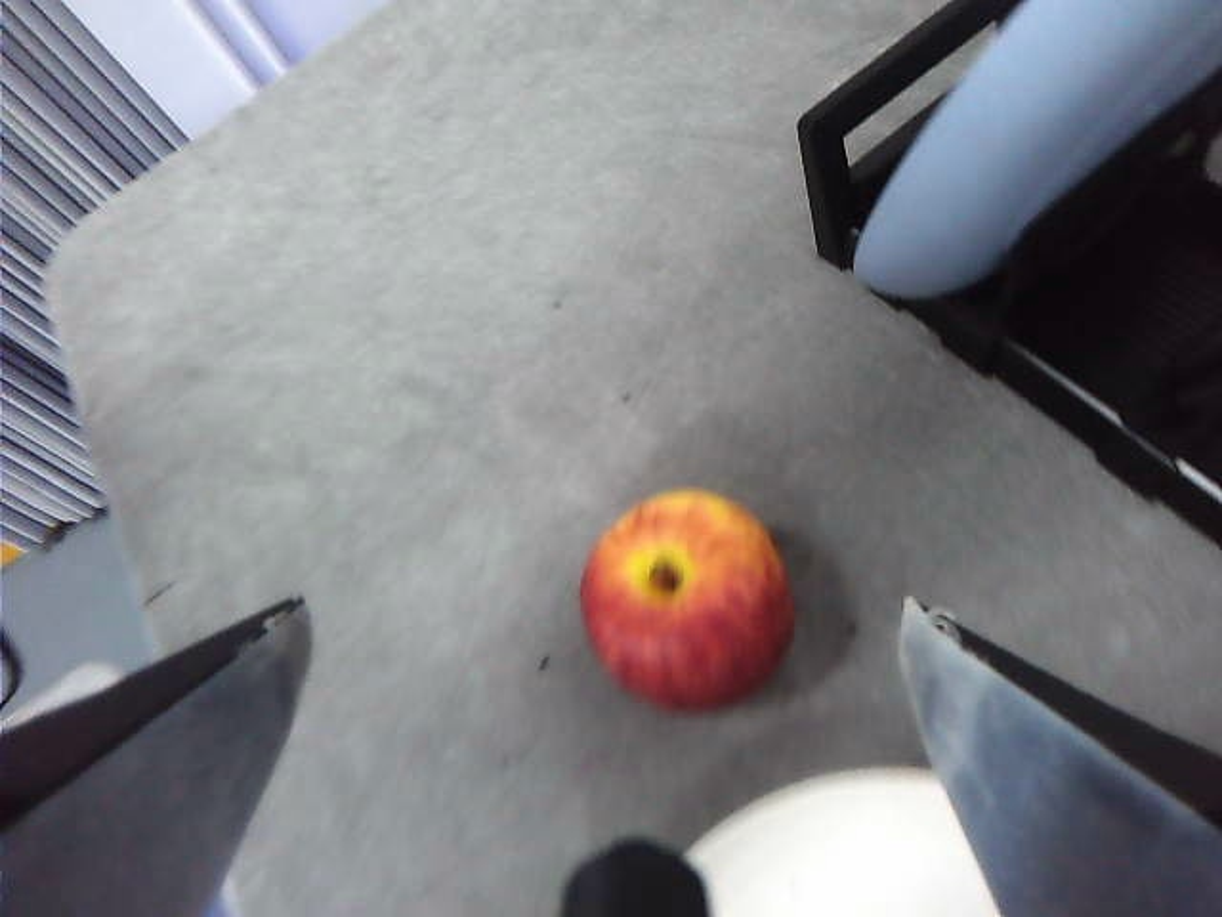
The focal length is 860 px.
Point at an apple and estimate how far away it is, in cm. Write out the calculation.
Location: (688, 595)
Opposite edges: (652, 496), (721, 705)
Apparent span = √((721 − 652)² + (705 − 496)²) = 220 px
Real span ≈ 7.1 cm
Depth = focal length × real span / apparent span = 860 × 7.1 / 220 = 27.8 cm
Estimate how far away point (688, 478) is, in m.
0.36
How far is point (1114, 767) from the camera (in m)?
0.09
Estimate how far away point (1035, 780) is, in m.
0.10
